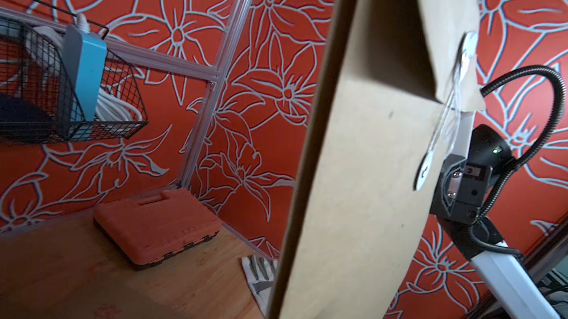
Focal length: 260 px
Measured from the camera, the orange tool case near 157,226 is 651 mm away.
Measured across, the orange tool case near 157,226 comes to 267 mm.
